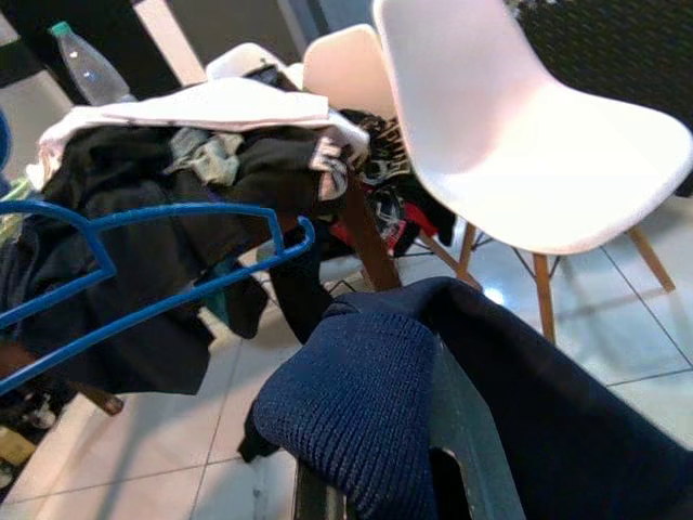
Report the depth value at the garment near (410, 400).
6.8 cm
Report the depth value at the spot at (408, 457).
6.1 cm
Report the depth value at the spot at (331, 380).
6.9 cm
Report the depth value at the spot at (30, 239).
53.4 cm
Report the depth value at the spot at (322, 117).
59.8 cm
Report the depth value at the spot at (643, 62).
105.4 cm
